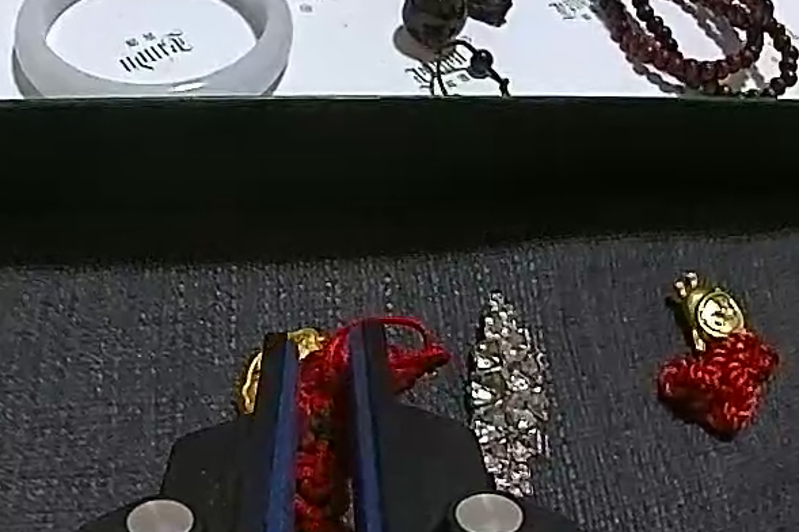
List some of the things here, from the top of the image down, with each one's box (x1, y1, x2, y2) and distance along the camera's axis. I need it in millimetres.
red knotted pendant: [657, 273, 780, 438]; 147 mm
silver rhinestone brooch: [468, 293, 549, 495]; 141 mm

